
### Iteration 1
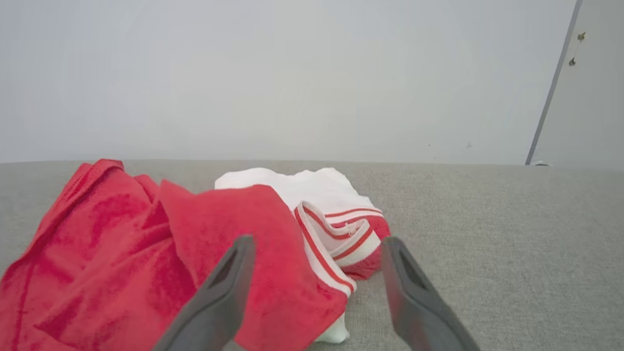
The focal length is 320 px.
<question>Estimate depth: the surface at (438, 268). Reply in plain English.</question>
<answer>In this image, the depth of the surface at (438, 268) is roughly 8.9 in.</answer>
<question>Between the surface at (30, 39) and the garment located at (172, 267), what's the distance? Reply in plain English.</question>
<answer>In the real scene, the surface at (30, 39) and the garment located at (172, 267) are separated by 23.4 in, point to point.</answer>
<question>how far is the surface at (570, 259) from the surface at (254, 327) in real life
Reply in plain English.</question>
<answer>Measured point to point, the surface at (254, 327) and the surface at (570, 259) are 9.2 in apart.</answer>
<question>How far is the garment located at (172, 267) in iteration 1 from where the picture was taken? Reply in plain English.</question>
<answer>The camera is separated from the garment located at (172, 267) in iteration 1 by 6.9 in.</answer>
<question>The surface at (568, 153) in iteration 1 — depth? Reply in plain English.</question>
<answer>From the lens, the surface at (568, 153) in iteration 1 is about 22.0 in away.</answer>

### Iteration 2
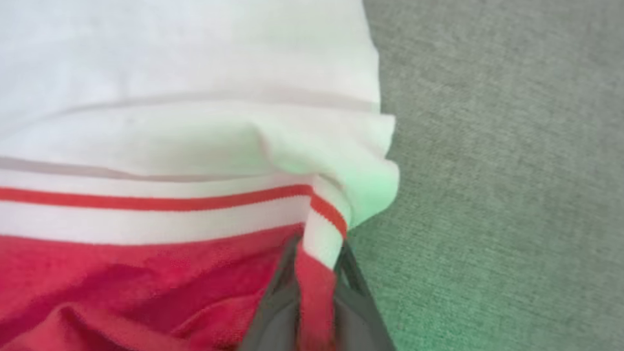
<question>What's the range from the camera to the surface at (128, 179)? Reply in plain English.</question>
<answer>The camera is separated from the surface at (128, 179) by 4.2 in.</answer>
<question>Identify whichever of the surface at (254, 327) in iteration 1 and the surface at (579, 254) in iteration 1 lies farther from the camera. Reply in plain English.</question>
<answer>Given the surface at (254, 327) in iteration 1 and the surface at (579, 254) in iteration 1, the farther one from the lens is the surface at (579, 254) in iteration 1.</answer>

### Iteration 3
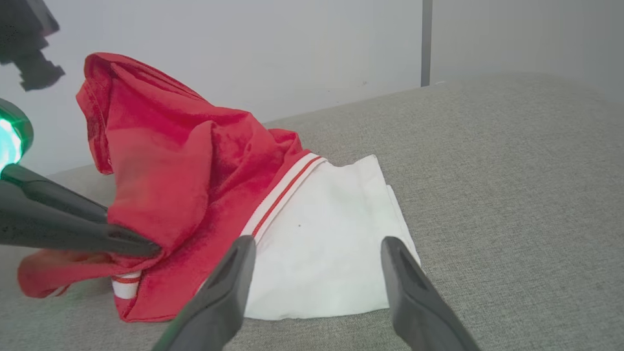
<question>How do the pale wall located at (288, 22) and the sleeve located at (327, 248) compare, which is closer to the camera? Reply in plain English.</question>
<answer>Between the pale wall located at (288, 22) and the sleeve located at (327, 248), the one more in the foreground is the sleeve.</answer>
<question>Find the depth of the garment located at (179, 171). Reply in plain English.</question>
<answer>The camera sees the garment located at (179, 171) at a depth of 8.5 in.</answer>
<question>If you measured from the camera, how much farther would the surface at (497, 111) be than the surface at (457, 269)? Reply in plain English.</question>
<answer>Along the optical axis, the surface at (497, 111) is offset behind the surface at (457, 269) by 5.4 in.</answer>
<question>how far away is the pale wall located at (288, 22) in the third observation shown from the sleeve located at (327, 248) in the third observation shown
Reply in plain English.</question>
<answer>Straight-line distance, the sleeve located at (327, 248) in the third observation shown to the pale wall located at (288, 22) in the third observation shown: 15.7 in.</answer>
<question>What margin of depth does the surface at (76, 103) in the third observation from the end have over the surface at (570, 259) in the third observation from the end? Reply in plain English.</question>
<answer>Relative to the camera, the surface at (76, 103) in the third observation from the end is deeper than the surface at (570, 259) in the third observation from the end by 13.5 in.</answer>

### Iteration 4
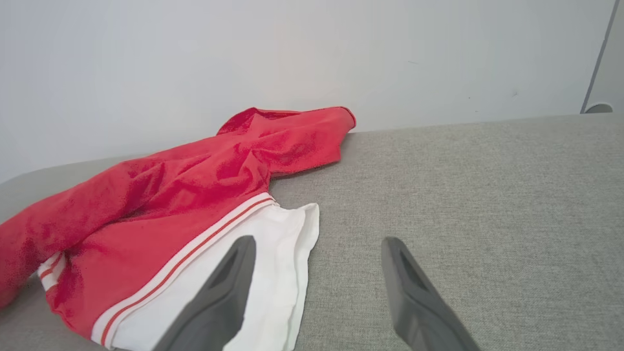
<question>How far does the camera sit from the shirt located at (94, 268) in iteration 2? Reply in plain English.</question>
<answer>The shirt located at (94, 268) in iteration 2 appears at a camera distance of 4.0 in.</answer>

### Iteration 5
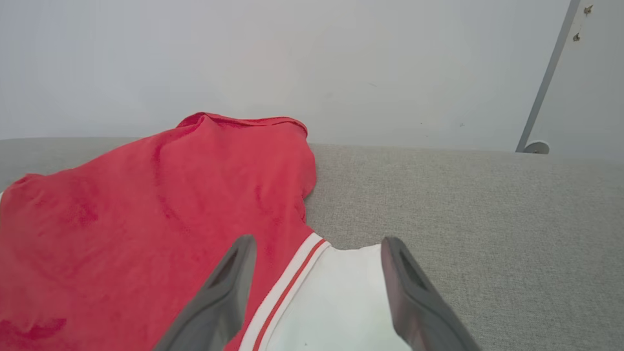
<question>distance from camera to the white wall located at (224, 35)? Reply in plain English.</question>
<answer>Measured from the camera, the white wall located at (224, 35) is 19.7 in away.</answer>
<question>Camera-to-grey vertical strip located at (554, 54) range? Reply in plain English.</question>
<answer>Judging by eye, the grey vertical strip located at (554, 54) is 18.1 in from the camera.</answer>
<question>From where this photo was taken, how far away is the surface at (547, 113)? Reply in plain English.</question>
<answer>The photo places the surface at (547, 113) at a depth of 21.1 in.</answer>

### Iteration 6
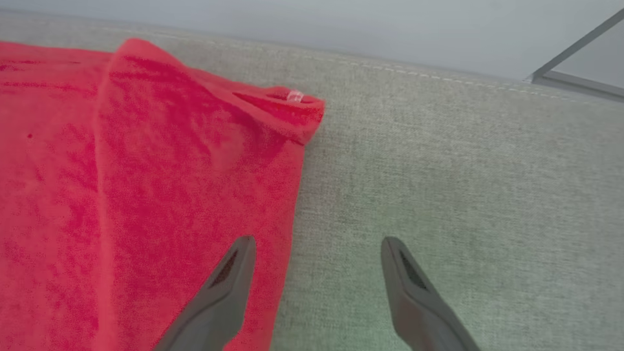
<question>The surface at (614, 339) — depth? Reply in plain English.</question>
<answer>Measured from the camera, the surface at (614, 339) is 5.8 in away.</answer>
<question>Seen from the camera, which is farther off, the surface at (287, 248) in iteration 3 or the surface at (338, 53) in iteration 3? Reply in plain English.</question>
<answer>Comparing how far the surface at (287, 248) in iteration 3 and the surface at (338, 53) in iteration 3 are from the camera, the farther is the surface at (338, 53) in iteration 3.</answer>
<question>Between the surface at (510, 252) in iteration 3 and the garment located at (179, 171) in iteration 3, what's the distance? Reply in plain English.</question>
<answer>The actual distance between the surface at (510, 252) in iteration 3 and the garment located at (179, 171) in iteration 3 is close to 8.6 in.</answer>
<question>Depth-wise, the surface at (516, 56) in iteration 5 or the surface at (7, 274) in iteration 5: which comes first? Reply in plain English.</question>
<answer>Between the surface at (516, 56) in iteration 5 and the surface at (7, 274) in iteration 5, the one that comes first in depth is the surface at (7, 274) in iteration 5.</answer>
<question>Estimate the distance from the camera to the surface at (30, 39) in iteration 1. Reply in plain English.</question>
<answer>Relative to the camera, the surface at (30, 39) in iteration 1 sits at a depth of 20.6 in.</answer>
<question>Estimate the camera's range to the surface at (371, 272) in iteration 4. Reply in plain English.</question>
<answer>The camera is separated from the surface at (371, 272) in iteration 4 by 8.3 in.</answer>
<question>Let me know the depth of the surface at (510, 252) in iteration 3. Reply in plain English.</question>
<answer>In camera coordinates, the surface at (510, 252) in iteration 3 has a depth of 7.5 in.</answer>
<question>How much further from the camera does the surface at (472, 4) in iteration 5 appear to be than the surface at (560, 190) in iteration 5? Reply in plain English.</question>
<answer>The distance from the camera to the surface at (472, 4) in iteration 5 minus the distance to the surface at (560, 190) in iteration 5 comes out to 4.3 in.</answer>
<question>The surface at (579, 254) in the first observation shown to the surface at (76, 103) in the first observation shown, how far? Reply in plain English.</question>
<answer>Between the surface at (579, 254) in the first observation shown and the surface at (76, 103) in the first observation shown, the distance is 29.0 in.</answer>
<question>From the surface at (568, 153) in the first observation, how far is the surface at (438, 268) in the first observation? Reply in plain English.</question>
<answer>The distance of the surface at (568, 153) in the first observation from the surface at (438, 268) in the first observation is about 20.0 in.</answer>
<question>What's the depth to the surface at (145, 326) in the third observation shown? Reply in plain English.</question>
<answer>The camera sees the surface at (145, 326) in the third observation shown at a depth of 7.6 in.</answer>
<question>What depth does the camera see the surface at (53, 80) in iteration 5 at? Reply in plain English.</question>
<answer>The depth of the surface at (53, 80) in iteration 5 is 23.5 in.</answer>
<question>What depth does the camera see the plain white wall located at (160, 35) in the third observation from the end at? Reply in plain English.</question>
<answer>The distance from the camera to the plain white wall located at (160, 35) in the third observation from the end is 19.4 in.</answer>
